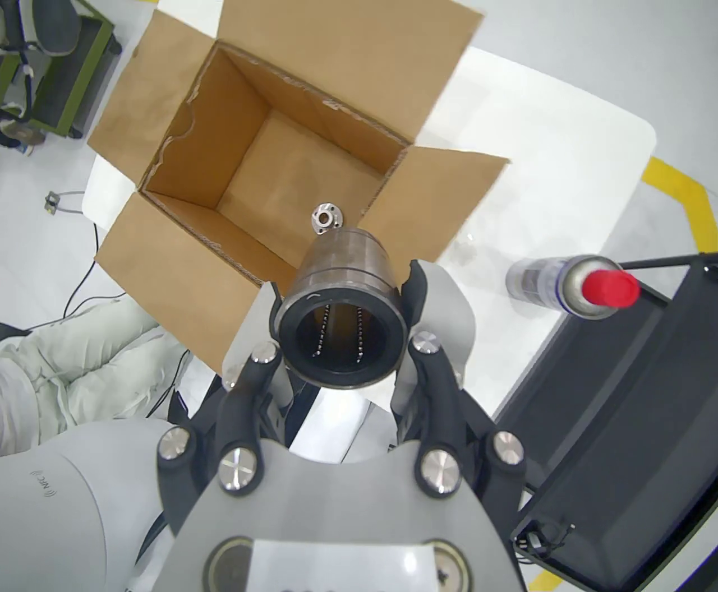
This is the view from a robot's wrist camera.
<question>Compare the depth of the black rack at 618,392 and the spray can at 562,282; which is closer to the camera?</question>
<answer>The spray can</answer>
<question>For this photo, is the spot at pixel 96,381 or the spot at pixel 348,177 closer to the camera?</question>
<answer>The spot at pixel 348,177</answer>
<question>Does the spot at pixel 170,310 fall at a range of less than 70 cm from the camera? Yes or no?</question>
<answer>Yes</answer>
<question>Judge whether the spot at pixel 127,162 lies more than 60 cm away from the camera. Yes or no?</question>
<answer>No</answer>
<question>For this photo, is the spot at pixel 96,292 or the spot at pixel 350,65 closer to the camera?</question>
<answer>The spot at pixel 350,65</answer>
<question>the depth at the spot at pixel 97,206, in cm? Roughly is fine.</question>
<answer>58 cm</answer>
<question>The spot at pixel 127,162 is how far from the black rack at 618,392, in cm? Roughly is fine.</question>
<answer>104 cm</answer>
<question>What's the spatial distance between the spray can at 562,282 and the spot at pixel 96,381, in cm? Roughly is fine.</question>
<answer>107 cm</answer>
